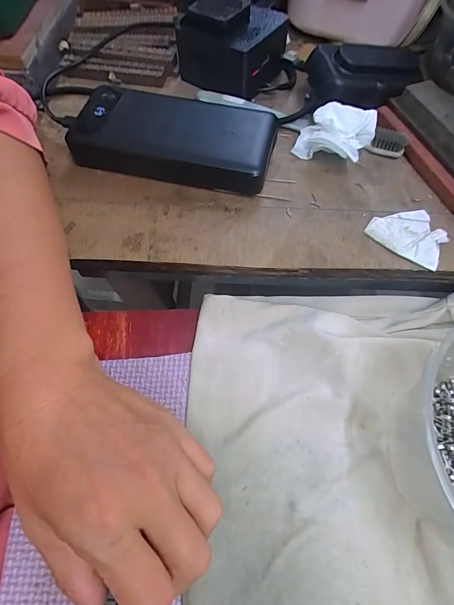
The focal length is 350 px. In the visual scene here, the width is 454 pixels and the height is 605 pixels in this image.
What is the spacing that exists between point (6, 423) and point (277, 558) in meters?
0.153

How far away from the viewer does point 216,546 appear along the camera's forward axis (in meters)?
0.190

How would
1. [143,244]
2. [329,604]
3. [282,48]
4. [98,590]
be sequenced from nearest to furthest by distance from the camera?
[98,590]
[329,604]
[143,244]
[282,48]

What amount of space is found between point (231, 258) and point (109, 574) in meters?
0.180

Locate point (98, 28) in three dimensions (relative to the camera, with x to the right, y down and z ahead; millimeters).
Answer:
(-131, -279, 354)

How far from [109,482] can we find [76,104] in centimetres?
32.8

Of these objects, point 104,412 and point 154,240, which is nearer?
point 104,412

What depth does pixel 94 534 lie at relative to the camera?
0.131 metres

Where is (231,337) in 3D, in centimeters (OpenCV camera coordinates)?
(0.3, 2.5, 24.7)

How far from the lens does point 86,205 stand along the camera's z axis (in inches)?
10.47

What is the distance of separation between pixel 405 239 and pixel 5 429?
263mm

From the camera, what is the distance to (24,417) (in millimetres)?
154

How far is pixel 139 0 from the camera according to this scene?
376 mm

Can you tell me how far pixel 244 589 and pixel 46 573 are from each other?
106 millimetres

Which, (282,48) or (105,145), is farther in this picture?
(282,48)

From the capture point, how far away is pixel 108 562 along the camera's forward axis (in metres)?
0.131

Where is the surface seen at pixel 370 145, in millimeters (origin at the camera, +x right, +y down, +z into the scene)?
(119, -130, 288)

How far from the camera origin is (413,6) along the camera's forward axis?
314 mm

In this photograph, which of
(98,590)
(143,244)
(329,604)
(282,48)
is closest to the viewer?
(98,590)

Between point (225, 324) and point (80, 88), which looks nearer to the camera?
point (225, 324)

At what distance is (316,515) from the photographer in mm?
196

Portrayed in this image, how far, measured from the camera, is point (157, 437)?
6.51 inches

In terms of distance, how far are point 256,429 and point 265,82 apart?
0.296 m
